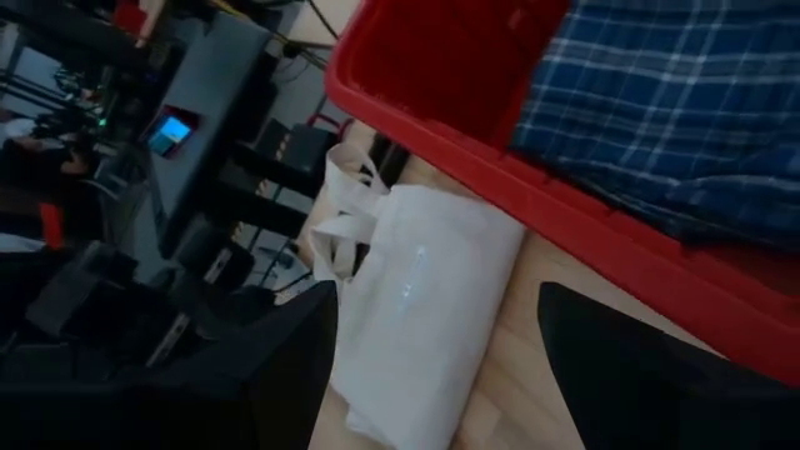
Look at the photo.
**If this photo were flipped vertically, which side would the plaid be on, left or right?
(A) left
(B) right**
B

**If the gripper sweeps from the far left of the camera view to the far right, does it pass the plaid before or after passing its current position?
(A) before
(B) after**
B

